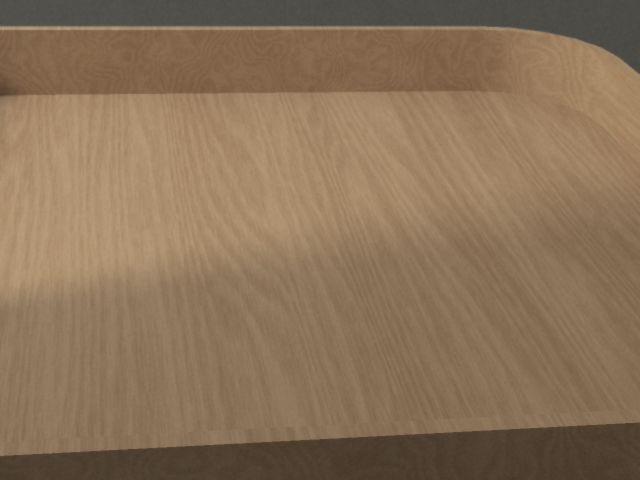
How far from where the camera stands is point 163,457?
24.8 cm

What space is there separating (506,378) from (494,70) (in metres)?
0.23

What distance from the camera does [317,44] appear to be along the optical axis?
51.9 centimetres

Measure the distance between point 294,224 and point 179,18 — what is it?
253mm

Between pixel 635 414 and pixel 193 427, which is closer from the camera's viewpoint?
pixel 635 414

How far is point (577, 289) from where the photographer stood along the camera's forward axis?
37.4cm

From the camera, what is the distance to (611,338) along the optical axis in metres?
0.35

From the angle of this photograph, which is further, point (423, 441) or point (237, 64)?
point (237, 64)

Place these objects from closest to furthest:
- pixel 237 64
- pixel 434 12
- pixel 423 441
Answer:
pixel 423 441, pixel 237 64, pixel 434 12

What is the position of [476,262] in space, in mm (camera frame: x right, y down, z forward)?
(47, 7, 388)

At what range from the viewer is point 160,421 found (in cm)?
30.2

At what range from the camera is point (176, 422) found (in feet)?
0.99

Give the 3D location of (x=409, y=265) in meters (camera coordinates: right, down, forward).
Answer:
(0.027, 0.008, 0.384)

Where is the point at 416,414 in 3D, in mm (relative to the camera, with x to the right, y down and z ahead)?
(23, 42, 310)

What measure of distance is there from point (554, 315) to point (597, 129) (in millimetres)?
161

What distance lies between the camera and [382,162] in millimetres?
459

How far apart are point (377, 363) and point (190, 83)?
0.22 meters

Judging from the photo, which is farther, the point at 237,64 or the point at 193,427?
the point at 237,64

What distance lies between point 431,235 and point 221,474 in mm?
169

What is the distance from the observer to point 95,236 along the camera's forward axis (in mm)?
393

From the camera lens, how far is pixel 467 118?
1.660 ft

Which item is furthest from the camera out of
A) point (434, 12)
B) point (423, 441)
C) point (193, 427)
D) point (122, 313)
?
point (434, 12)

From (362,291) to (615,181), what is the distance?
0.424ft
